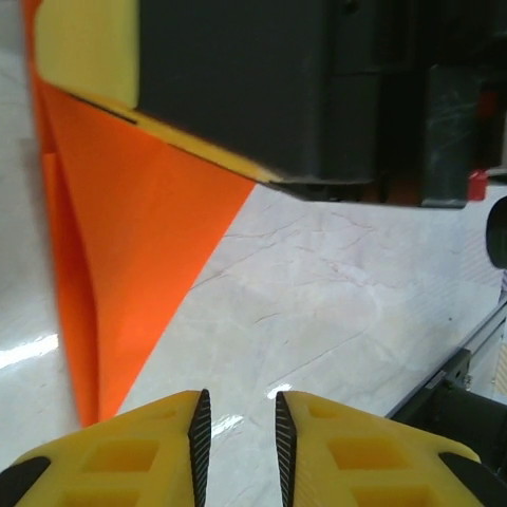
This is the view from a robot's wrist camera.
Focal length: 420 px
| vertical error from the gripper's centerline to the orange sheet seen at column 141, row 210, wrist view | 2.6 centimeters up. |
| TCP lateral offset to the orange sheet | 3.3 centimeters left. |
| the orange sheet along-axis offset from the gripper tips | 6.0 centimeters. |
